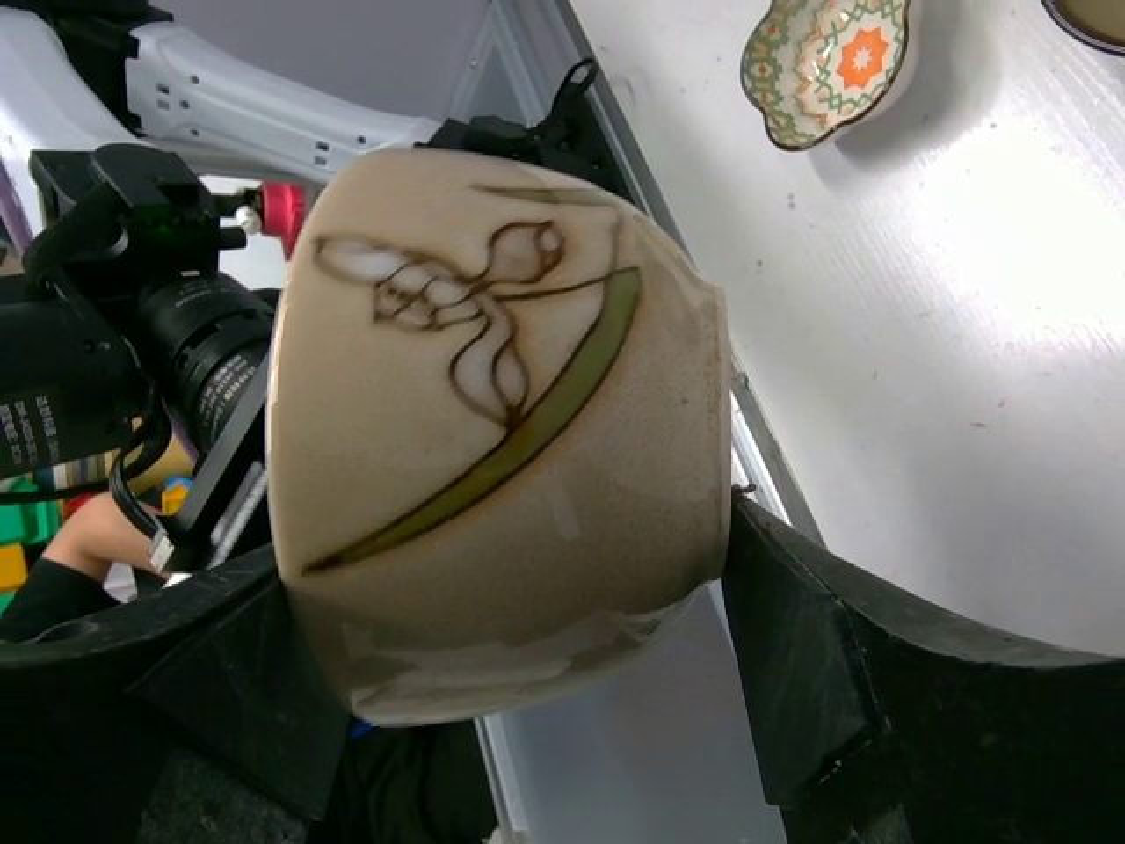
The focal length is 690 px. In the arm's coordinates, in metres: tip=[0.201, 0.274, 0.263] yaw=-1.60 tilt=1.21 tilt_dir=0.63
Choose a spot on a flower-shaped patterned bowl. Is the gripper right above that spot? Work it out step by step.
Flower-shaped patterned bowl: pixel (827, 62)
Spot straight below the gripper: (1088, 449)
Gap right in the image ≈ -0.123 m
Gap up in the image ≈ 0.199 m
Image right, in the arm's axes = (cos(yaw), sin(yaw)) = (cos(-1.60), sin(-1.60)) = (-0.029, -1.000)
Image up, in the arm's axes = (-sin(yaw), cos(yaw)) = (1.000, -0.029)
Move = gap right × image right + gap up × image up = -0.123 × (-0.029, -1.000) + 0.199 × (1.000, -0.029) = (0.203, 0.117) m
Target = tip + move = (0.201, 0.274) + (0.203, 0.117) = (0.404, 0.391) m
Length of the move = √(0.203² + 0.117²) = 0.234 m
Lined up (within 0.02 m)? 0.234 ≥ 0.02, so no
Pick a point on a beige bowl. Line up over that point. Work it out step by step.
Beige bowl: pixel (498, 431)
Spot straight below the gripper: (1088, 449)
Gap right in the image ≈ 0.041 m (measured in the arm's xy plane; from this camera angle, the point appears left of the landing spot)
Gap up in the image ≈ 0.019 m
Image right, in the arm's axes = (cos(yaw), sin(yaw)) = (cos(-1.60), sin(-1.60)) = (-0.029, -1.000)
Image up, in the arm's axes = (-sin(yaw), cos(yaw)) = (1.000, -0.029)
Move = gap right × image right + gap up × image up = 0.041 × (-0.029, -1.000) + 0.019 × (1.000, -0.029) = (0.018, -0.042) m
Target = tip + move = (0.201, 0.274) + (0.018, -0.042) = (0.219, 0.232) m
Length of the move = √(0.018² + (-0.042)²) = 0.046 m
Lined up before the move (within 0.02 m)? 0.046 ≥ 0.02, so no
